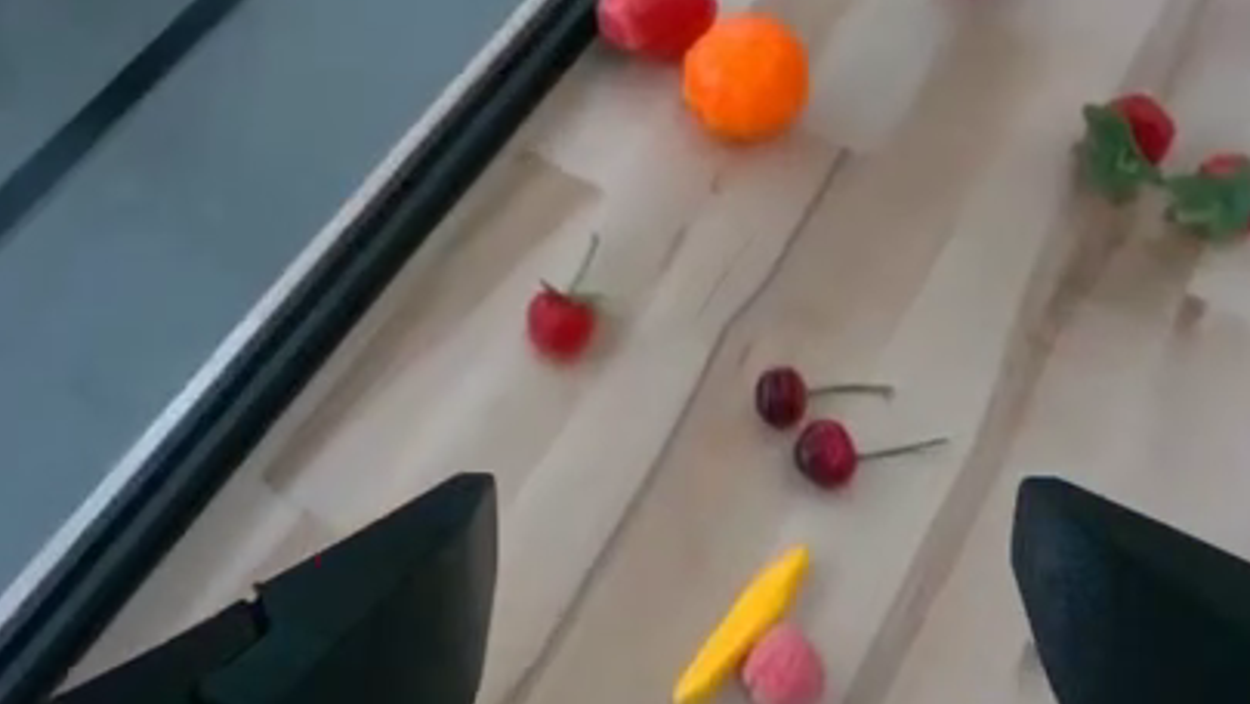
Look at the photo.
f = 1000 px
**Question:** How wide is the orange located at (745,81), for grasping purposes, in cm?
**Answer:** approx. 5.1 centimetres

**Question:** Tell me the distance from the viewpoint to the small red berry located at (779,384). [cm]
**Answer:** approx. 35.6 centimetres

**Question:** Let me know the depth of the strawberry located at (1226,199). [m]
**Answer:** approx. 0.372 metres

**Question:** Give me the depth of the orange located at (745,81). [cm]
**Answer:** approx. 40.3 centimetres

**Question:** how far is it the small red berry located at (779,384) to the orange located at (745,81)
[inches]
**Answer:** approx. 5.1 inches

